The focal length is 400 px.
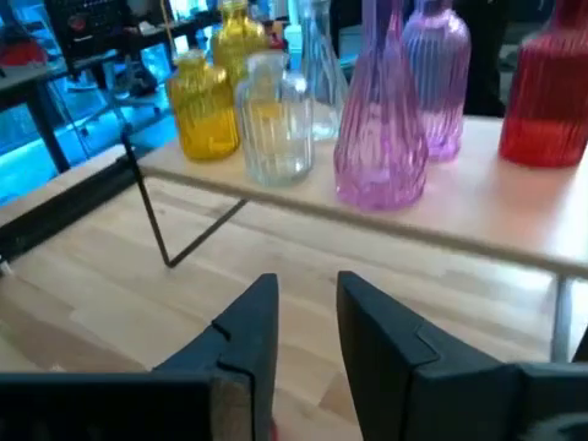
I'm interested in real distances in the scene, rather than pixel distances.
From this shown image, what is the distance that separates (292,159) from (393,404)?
0.899 feet

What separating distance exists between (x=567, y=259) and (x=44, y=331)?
481mm

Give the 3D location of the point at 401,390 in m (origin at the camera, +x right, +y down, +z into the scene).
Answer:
(0.017, 0.027, 0.065)

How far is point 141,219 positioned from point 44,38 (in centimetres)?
241.4

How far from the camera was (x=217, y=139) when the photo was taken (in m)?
0.38

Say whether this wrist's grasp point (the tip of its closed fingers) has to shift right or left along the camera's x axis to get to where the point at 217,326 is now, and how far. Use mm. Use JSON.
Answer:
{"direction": "left", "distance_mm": 18}

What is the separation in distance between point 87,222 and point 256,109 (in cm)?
42.4

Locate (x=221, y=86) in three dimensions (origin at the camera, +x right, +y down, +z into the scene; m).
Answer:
(-0.068, -0.125, 0.366)

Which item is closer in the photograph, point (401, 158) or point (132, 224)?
point (401, 158)

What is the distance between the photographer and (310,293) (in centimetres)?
43.1

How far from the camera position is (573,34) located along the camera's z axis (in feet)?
0.88

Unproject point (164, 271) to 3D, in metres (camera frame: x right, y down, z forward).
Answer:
(-0.161, 0.063, 0.484)

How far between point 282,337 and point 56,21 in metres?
2.15

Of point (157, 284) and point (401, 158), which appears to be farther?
point (157, 284)

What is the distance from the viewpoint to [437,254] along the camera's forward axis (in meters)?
0.46

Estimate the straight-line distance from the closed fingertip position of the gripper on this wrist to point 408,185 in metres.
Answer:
0.19

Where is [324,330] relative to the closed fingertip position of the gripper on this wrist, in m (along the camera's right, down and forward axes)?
(0.025, 0.088, 0.279)

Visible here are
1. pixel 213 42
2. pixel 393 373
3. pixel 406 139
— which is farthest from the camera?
pixel 213 42

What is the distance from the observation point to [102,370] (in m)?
0.37

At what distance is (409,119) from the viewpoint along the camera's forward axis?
0.27 meters

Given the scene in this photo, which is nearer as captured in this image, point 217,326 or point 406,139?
point 217,326

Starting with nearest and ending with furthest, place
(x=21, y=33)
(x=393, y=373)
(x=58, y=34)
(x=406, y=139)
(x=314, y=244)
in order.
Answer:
(x=393, y=373) < (x=406, y=139) < (x=314, y=244) < (x=58, y=34) < (x=21, y=33)

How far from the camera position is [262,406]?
71 millimetres

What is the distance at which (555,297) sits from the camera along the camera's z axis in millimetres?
396

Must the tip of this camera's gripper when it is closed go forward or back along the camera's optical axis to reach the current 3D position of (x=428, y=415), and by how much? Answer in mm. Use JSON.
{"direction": "back", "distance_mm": 53}

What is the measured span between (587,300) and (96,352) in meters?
0.48

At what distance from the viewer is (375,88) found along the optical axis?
0.840 ft
